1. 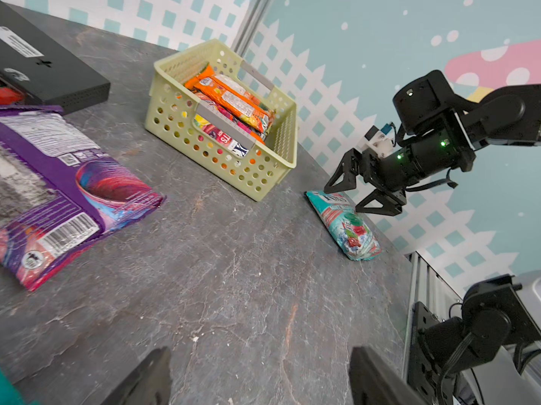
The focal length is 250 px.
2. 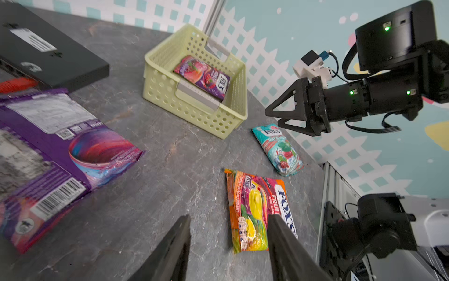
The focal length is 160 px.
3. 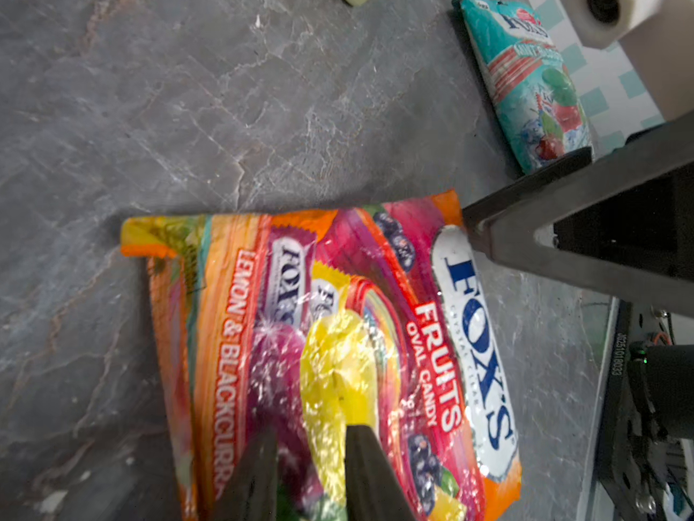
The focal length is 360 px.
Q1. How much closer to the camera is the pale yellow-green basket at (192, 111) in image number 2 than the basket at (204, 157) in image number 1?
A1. 1.9 inches

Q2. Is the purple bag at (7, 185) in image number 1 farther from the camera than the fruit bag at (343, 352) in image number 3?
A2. yes

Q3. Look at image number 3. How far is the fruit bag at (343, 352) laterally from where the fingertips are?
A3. right: 0.5 inches

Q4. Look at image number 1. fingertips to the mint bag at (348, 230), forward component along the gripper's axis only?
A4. 13.2 inches

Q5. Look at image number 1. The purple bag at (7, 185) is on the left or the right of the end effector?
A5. left

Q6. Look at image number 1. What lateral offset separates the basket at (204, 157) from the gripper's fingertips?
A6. left: 2.9 inches

